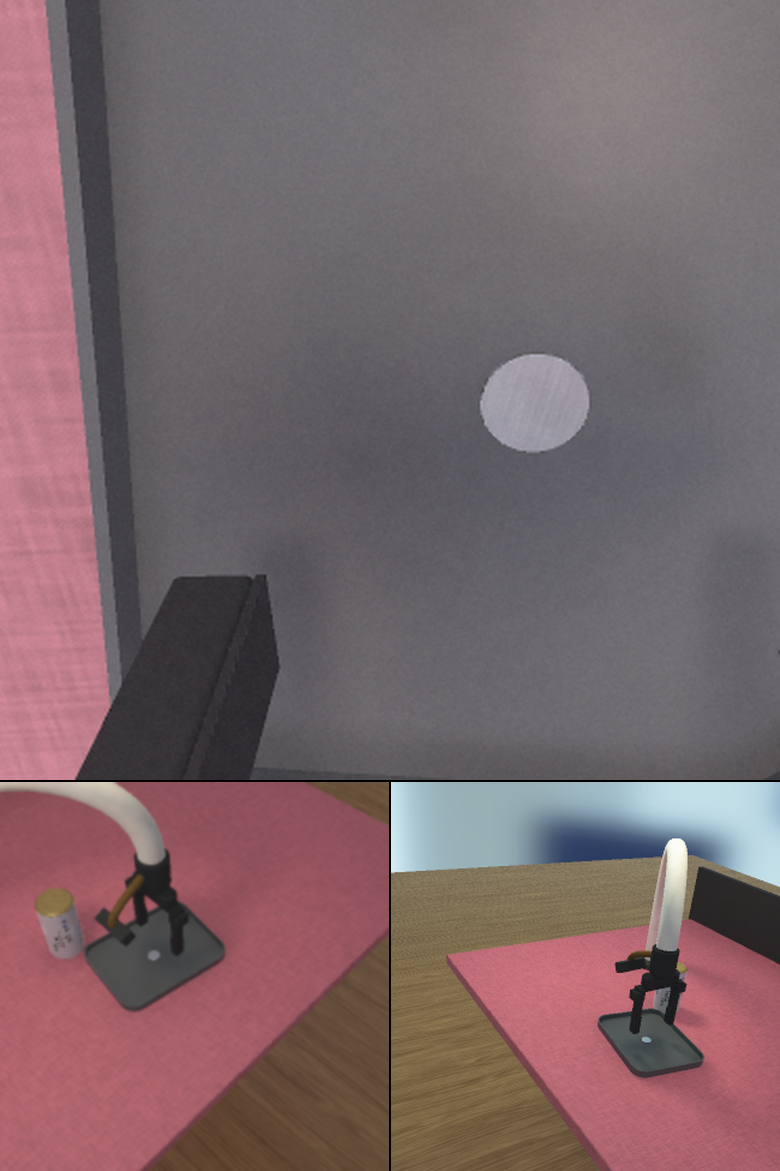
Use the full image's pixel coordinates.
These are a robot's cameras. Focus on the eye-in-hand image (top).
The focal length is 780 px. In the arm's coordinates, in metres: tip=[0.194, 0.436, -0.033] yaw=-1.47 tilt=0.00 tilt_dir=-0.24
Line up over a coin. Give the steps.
Coin: at (535, 401)
Spot straight below the gripper: (512, 460)
Gap right in the picture: about 0.004 m
Gap up in the picture: about 0.015 m
Picture right, in the arm's axes = (cos(yaw), sin(yaw)) = (cos(-1.47), sin(-1.47)) = (0.101, -0.995)
Picture up, in the arm's axes = (-sin(yaw), cos(yaw)) = (0.995, 0.101)
Move = gap right * picture right + gap up * picture up = 0.004 * (0.101, -0.995) + 0.015 * (0.995, 0.101) = (0.015, -0.002) m
New position = tip + move = (0.194, 0.436) + (0.015, -0.002) = (0.209, 0.434) m
Length of the move = sqrt(0.015^2 + (-0.002)^2) = 0.015 m
Lined up to begin with (within 0.02 m)? 0.015 < 0.02, so yes
